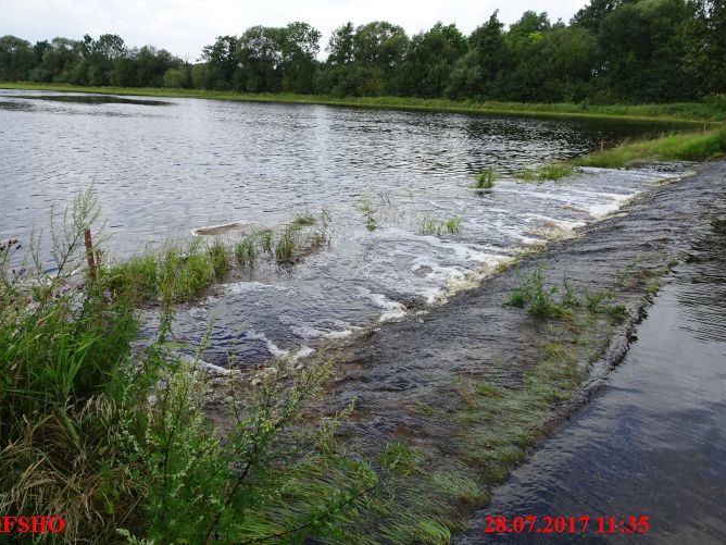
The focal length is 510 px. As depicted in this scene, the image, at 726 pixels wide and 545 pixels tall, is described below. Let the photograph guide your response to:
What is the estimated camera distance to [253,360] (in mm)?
8182

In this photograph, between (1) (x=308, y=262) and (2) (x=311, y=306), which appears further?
(1) (x=308, y=262)

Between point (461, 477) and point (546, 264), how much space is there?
8.41 m

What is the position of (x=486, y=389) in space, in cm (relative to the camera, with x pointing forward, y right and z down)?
(645, 156, 148)

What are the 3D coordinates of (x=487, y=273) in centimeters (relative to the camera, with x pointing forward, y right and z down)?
(1270, 309, 3)

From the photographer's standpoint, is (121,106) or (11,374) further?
(121,106)

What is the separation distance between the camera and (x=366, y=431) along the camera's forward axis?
5.53m

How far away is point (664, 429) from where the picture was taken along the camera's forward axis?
5.66 meters

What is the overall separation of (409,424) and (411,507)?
1411 mm

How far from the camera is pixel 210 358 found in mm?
8177

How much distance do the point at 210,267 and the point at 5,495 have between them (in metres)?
9.17

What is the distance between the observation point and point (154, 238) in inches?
595

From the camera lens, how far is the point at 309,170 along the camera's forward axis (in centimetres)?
2873

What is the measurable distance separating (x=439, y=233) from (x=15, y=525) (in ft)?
46.8

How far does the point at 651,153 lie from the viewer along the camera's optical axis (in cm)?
3541

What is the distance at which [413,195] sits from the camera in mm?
22917

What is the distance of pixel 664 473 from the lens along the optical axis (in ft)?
16.2

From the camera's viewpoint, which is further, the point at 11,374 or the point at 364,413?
the point at 364,413

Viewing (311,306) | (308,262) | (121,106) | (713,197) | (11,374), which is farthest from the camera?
(121,106)

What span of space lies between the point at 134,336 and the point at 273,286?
7.00m

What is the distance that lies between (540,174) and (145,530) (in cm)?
2789

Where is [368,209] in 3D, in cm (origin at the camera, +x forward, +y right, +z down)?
(1935, 22, -240)

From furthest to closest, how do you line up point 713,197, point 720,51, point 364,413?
point 720,51 → point 713,197 → point 364,413
